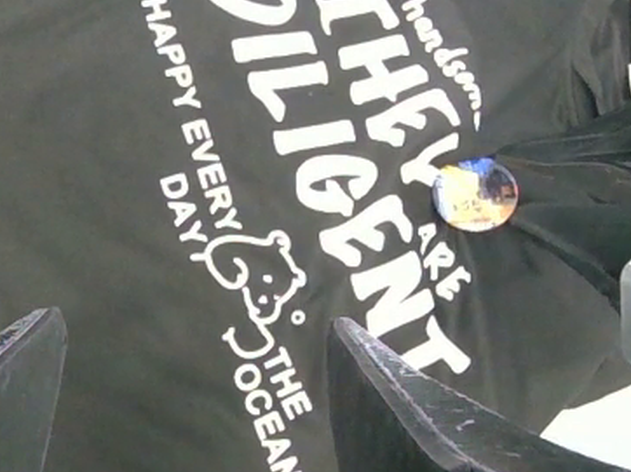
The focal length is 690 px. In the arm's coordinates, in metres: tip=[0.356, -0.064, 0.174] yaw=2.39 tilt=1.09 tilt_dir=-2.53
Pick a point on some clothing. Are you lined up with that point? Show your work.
Clothing: pixel (145, 79)
Going straight down, the gripper lands at: (74, 344)
Offset right in the image: about 0.028 m
Offset up in the image: about 0.124 m
Image right, in the arm's axes = (cos(yaw), sin(yaw)) = (cos(2.39), sin(2.39)) = (-0.731, 0.683)
Image up, in the arm's axes = (-sin(yaw), cos(yaw)) = (-0.683, -0.731)
Move = offset right * image right + offset up * image up = 0.028 * (-0.731, 0.683) + 0.124 * (-0.683, -0.731) = (-0.105, -0.072) m
New position = tip + move = (0.356, -0.064) + (-0.105, -0.072) = (0.251, -0.136) m
Length of the move = sqrt((-0.105)^2 + (-0.072)^2) = 0.127 m
Lined up (within 0.02 m)? 0.127 >= 0.02, so no
